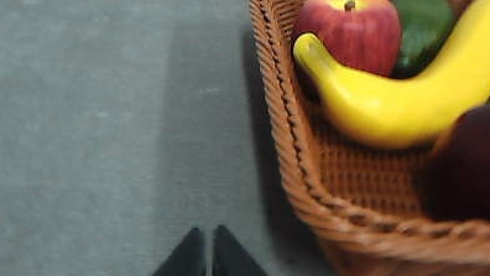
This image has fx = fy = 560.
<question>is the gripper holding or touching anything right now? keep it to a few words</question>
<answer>no, nothing</answer>
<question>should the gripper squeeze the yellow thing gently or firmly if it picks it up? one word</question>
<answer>gently</answer>
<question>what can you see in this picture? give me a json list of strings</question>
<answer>["woven basket", "red apple", "yellow banana", "dark green item", "dark round item", "grey surface", "black gripper tips"]</answer>
<question>In which direction and by how much should the end effector translate sideways to align with the wicker basket at (399, 243)? (Unit: mm) Format: JSON Use signs: + is right.</question>
<answer>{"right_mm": 68}</answer>
